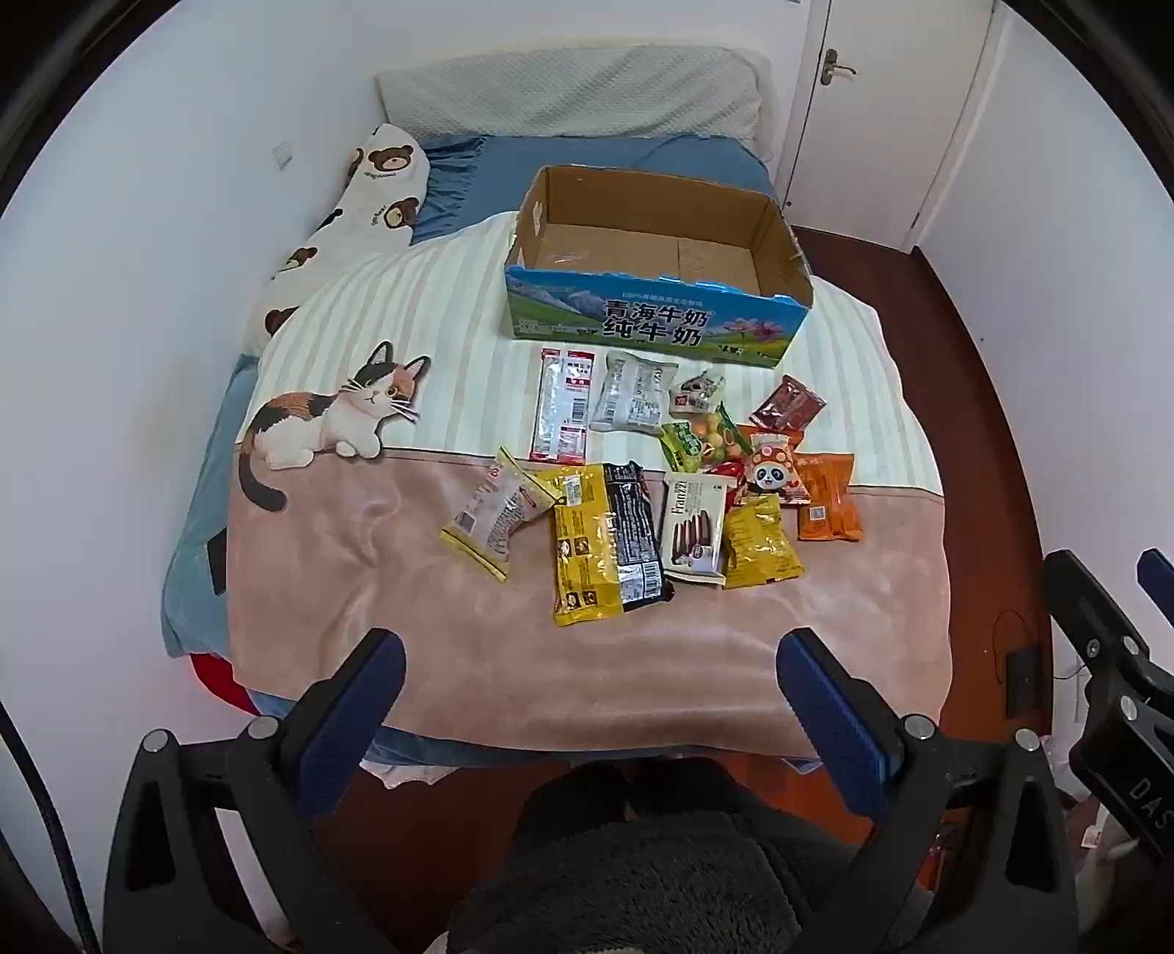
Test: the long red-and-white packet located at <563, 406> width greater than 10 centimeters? No
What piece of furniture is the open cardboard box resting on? A bed
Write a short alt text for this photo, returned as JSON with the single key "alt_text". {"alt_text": "Assorted snack packets laid out on a bed in front of an open cardboard box, with gripper fingers in the foreground"}
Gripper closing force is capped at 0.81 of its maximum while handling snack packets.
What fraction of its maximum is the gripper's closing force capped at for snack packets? The closing force is capped at 0.81 of its maximum.
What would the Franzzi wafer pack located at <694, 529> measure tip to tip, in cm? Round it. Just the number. 12
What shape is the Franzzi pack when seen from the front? Rectangular
